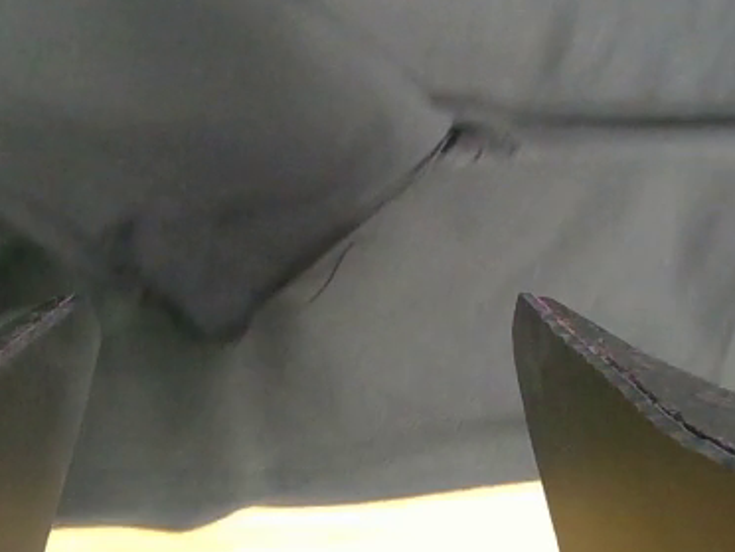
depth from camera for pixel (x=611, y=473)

107 millimetres

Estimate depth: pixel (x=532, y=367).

146 millimetres

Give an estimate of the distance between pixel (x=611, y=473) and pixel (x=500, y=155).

95 millimetres

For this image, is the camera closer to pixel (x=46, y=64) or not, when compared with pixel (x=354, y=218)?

Yes

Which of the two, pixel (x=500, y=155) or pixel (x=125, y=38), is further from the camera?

Pixel (x=500, y=155)

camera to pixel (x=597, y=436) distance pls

111 millimetres

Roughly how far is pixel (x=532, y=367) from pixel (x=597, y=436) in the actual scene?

35 millimetres

